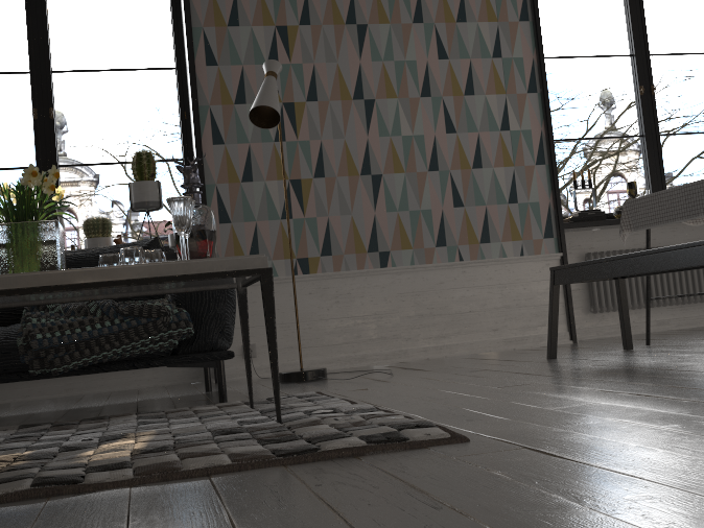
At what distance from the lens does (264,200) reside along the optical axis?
568cm

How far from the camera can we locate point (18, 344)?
3.69 m

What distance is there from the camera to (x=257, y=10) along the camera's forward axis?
5768mm

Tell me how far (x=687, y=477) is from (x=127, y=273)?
5.45 feet

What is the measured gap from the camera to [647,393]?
264 centimetres

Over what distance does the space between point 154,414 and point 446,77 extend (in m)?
3.42

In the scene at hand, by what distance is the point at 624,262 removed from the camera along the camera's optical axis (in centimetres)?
390

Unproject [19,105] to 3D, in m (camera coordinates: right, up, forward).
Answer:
(-12.64, 6.02, 35.22)

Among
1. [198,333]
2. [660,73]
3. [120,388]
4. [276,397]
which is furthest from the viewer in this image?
[660,73]

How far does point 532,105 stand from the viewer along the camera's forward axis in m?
6.13

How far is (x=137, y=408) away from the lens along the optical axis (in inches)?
166

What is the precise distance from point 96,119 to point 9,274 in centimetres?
3491

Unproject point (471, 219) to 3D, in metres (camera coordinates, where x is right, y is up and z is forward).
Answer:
(0.78, 0.29, 5.97)

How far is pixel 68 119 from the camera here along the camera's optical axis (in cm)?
3558

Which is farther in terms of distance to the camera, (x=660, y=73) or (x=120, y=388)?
(x=660, y=73)

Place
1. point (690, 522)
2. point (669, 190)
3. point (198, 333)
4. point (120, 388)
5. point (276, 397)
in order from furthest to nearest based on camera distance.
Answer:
point (120, 388), point (669, 190), point (198, 333), point (276, 397), point (690, 522)

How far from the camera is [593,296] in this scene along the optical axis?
632cm

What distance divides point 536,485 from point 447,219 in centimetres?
450

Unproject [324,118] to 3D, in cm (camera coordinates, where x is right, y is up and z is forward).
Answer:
(-17, 92, 581)

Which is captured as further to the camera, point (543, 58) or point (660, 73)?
point (660, 73)

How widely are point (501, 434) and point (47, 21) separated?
4.61 metres

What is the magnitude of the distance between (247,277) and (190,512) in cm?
138

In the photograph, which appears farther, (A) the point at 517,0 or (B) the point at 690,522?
(A) the point at 517,0
